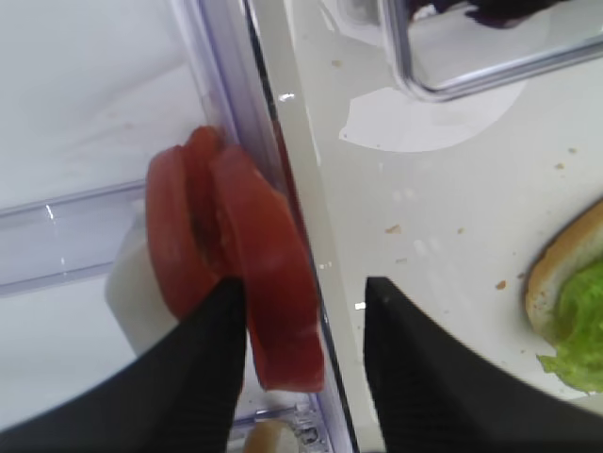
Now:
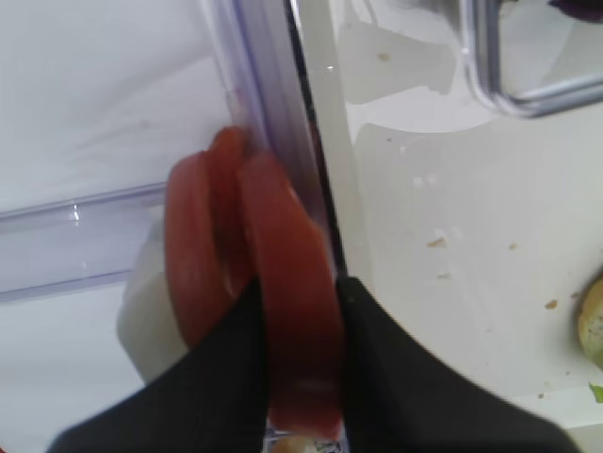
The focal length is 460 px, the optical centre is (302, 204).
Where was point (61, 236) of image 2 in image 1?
[51, 232]
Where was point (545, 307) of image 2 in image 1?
[496, 287]
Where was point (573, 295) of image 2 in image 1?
[519, 276]
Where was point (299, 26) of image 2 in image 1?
[258, 34]
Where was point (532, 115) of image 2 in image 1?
[444, 99]
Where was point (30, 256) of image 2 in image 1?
[22, 251]
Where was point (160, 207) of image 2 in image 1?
[142, 200]
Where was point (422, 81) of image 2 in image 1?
[370, 84]
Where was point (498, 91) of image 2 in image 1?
[415, 81]
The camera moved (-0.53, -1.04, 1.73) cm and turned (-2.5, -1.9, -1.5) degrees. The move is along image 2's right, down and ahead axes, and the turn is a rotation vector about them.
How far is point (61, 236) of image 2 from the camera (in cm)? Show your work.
Match in image 1: (51, 232)
Lens distortion: small
Corrected for the turn = (51, 232) rotated by (2.5, 1.9, 1.5) degrees = (70, 205)
Parallax in y = 205 − 236 = -31 px
Pixels from centre = 205 − 204 = 1 px
Depth = (focal length × move down − pixels from centre × move ahead) / parallax = (460 × (-1.04) − 1 × 1.73) / (-31) = (-478.4 − 1.73) / (-31) = -480.13 / (-31) = 15.5 cm
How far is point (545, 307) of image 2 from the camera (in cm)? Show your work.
Match in image 1: (496, 287)
Lens distortion: small
Corrected for the turn = (496, 287) rotated by (2.5, 1.9, 1.5) degrees = (511, 273)
Parallax in x = 511 − 545 = -34 px
Pixels from centre = 511 − 302 = 209 px
Depth = (focal length × move right − pixels from centre × move ahead) / parallax = (460 × (-0.53) − 209 × 1.73) / (-34) = (-243.8 − 361.57) / (-34) = -605.37 / (-34) = 17.8 cm
